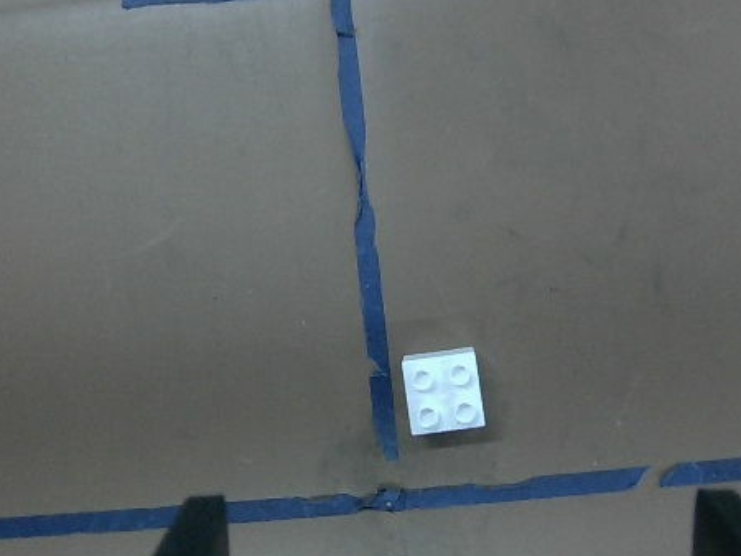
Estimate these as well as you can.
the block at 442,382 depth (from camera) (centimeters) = 32.3
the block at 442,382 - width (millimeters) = 31
